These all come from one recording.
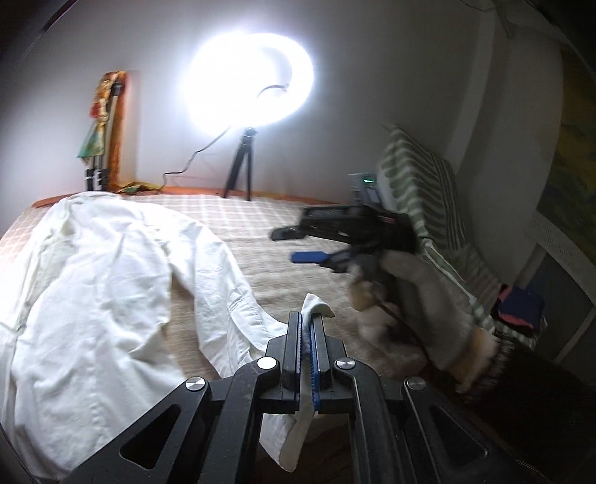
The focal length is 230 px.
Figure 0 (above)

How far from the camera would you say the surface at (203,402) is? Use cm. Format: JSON {"value_cm": 5.5}
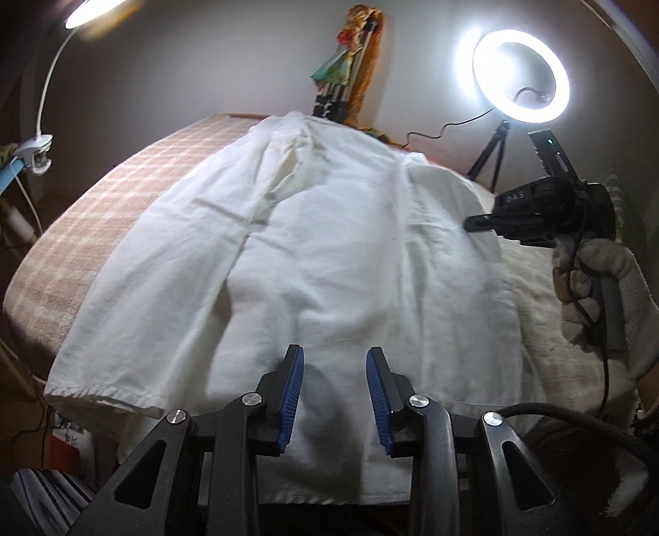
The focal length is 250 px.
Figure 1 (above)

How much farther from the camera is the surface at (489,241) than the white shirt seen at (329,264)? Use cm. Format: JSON {"value_cm": 4.8}
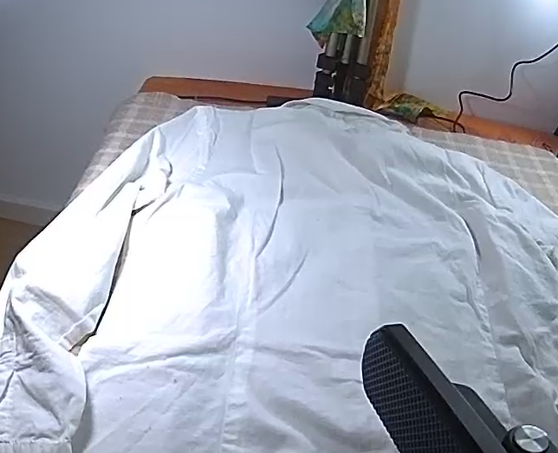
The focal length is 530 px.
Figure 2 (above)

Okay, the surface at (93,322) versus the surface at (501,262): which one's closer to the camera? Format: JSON {"value": "surface at (93,322)"}
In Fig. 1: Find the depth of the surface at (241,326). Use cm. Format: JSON {"value_cm": 11.9}
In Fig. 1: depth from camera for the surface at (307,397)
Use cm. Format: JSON {"value_cm": 11.0}
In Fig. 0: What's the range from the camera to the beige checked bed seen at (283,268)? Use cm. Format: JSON {"value_cm": 37.9}
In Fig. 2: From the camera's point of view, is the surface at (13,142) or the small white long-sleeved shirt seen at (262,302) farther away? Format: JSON {"value": "surface at (13,142)"}
